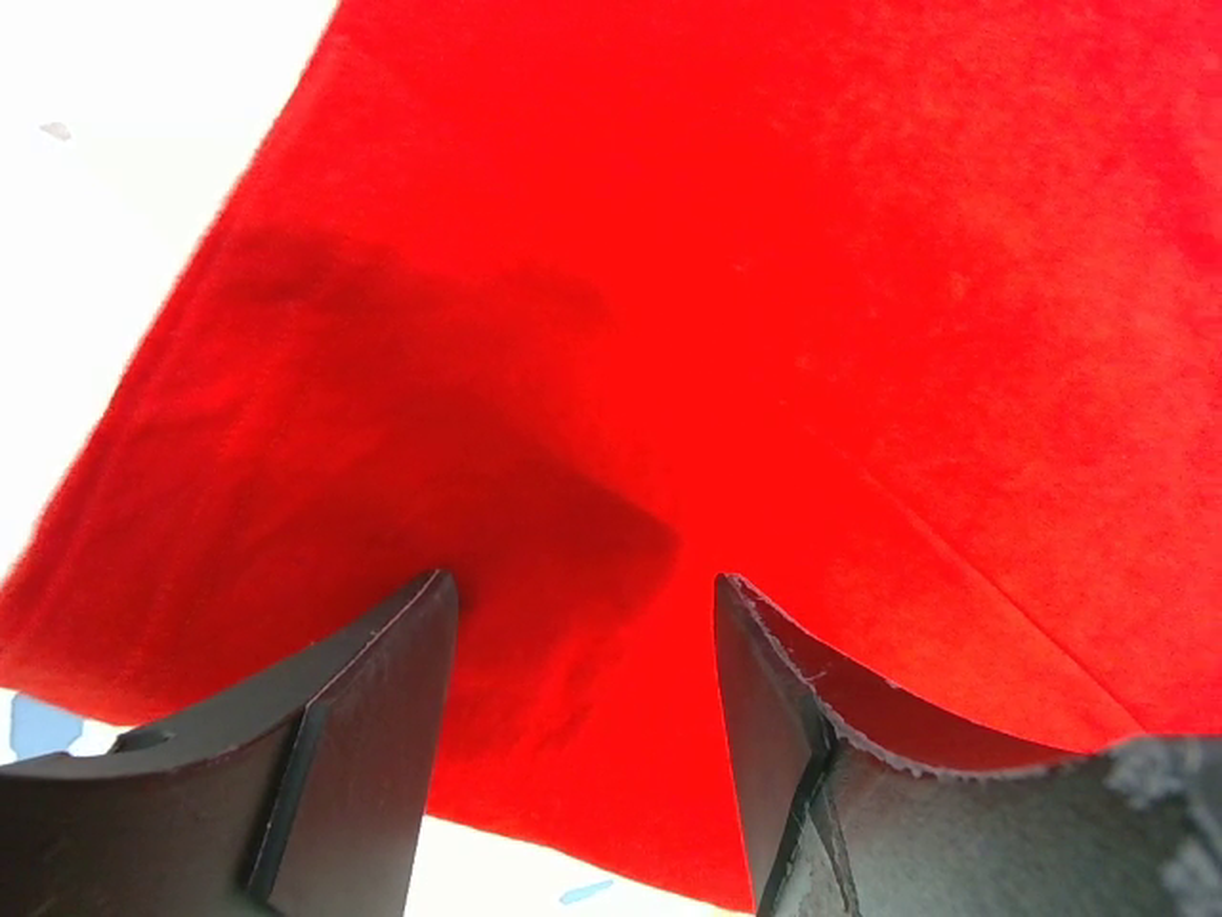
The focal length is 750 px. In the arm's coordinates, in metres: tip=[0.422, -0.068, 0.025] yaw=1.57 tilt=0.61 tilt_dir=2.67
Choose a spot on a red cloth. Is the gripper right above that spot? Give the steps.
Red cloth: pixel (592, 306)
Where the gripper would land: (568, 565)
Offset right in the image ≈ 0.005 m
Offset up in the image ≈ 0.054 m
Image right, in the arm's axes = (cos(yaw), sin(yaw)) = (cos(1.57), sin(1.57)) = (0.001, 1.000)
Image up, in the arm's axes = (-sin(yaw), cos(yaw)) = (-1.000, 0.001)
Move = offset right · image right + offset up · image up = 0.005 · (0.001, 1.000) + 0.054 · (-1.000, 0.001) = (-0.054, 0.005) m
Target = tip + move = (0.422, -0.068) + (-0.054, 0.005) = (0.368, -0.063) m
Distance to move = √((-0.054)² + 0.005²) = 0.054 m
Lined up (within 0.02 m)? 0.054 ≥ 0.02, so no
